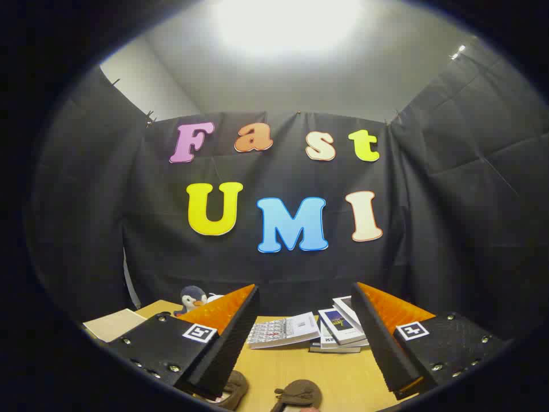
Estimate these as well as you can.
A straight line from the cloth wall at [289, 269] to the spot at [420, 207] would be 31.1 in long.
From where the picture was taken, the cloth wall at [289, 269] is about 35.2 in away.
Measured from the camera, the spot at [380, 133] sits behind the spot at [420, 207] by 13.9 in.
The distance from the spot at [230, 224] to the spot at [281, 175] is 16.3 in.
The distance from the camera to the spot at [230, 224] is 38.3 in.
